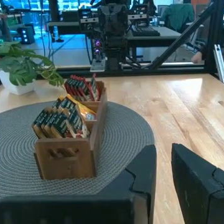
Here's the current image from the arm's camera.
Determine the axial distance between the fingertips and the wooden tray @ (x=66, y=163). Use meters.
Roughly 0.141 meters.

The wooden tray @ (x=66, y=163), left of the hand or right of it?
Confirmed: left.

